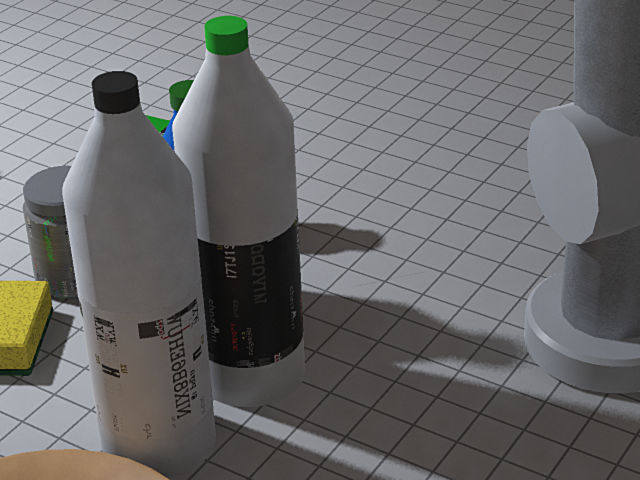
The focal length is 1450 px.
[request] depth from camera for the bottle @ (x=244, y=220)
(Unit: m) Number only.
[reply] 1.05
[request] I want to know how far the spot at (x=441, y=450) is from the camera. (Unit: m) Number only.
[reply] 1.10
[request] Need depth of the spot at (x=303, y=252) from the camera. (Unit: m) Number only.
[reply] 1.32
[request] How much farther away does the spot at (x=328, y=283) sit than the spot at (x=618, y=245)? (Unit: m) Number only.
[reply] 0.18
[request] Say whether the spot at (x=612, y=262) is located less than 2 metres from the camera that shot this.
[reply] yes
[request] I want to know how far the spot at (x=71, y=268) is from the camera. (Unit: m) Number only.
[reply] 1.25
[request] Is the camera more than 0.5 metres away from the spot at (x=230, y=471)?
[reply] yes
